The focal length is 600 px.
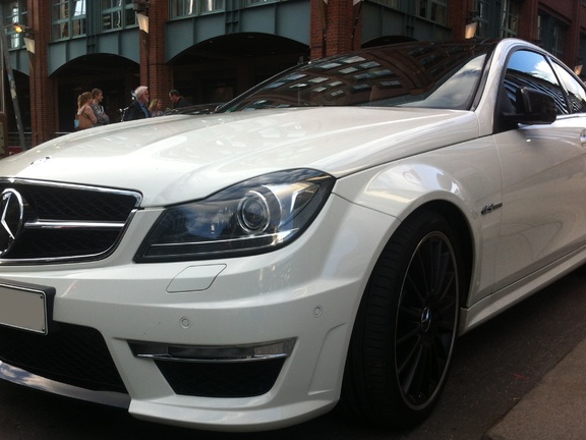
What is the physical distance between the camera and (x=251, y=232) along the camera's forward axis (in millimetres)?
1889

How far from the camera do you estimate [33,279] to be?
202 centimetres

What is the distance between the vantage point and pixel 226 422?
6.01ft

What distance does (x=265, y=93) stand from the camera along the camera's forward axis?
12.7ft

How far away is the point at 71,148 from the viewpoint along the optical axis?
2486 mm

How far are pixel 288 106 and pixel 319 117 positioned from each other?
0.71m

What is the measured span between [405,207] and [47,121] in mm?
26657

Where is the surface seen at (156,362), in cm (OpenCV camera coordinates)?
(-44, 45, 189)

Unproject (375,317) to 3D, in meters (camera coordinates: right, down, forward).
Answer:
(0.29, 0.34, 2.07)

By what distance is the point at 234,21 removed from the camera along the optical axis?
60.6ft

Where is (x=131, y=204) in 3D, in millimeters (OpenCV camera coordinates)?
(-537, -52, 1980)

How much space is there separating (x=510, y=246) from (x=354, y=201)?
1214mm

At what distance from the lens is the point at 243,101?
3.91 metres

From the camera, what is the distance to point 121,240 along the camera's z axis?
1.94 metres

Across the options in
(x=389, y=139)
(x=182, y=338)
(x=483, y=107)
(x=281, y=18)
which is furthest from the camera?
(x=281, y=18)

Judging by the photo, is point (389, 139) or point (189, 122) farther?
point (189, 122)

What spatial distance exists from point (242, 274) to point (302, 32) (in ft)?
52.5

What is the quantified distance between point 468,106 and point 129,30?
2133 centimetres

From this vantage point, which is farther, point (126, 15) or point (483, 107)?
point (126, 15)

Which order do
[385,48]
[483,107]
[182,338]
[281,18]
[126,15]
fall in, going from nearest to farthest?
[182,338], [483,107], [385,48], [281,18], [126,15]

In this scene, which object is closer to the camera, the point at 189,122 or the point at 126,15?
the point at 189,122

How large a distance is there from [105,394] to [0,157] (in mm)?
10870

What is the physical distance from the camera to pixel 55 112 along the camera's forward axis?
2629 centimetres
